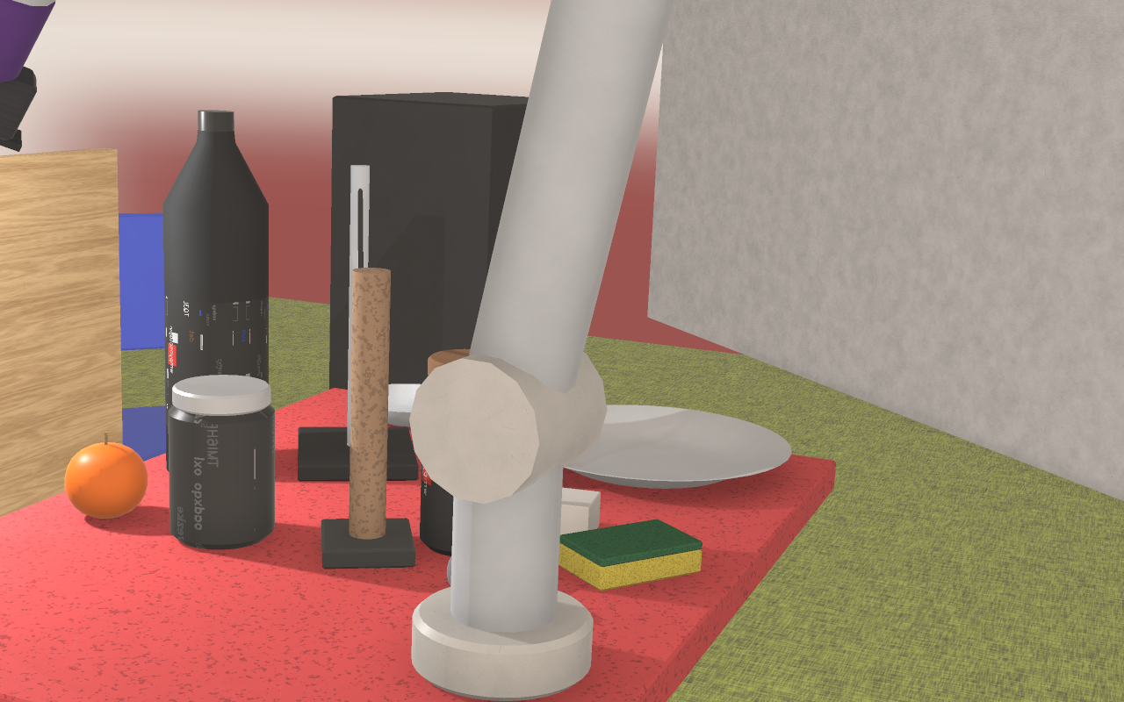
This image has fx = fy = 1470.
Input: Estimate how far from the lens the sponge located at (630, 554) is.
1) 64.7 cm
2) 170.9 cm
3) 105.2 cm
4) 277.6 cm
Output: 3
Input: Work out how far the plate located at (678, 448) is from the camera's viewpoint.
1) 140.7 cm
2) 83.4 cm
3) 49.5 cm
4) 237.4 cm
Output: 1
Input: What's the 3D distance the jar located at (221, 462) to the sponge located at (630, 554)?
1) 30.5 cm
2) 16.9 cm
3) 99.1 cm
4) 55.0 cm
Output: 1
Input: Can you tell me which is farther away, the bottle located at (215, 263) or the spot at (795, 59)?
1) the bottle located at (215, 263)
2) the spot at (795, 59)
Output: 2
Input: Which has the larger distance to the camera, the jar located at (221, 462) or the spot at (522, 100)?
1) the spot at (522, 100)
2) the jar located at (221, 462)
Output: 1
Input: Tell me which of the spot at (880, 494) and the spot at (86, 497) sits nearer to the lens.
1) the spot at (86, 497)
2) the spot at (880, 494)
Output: 1
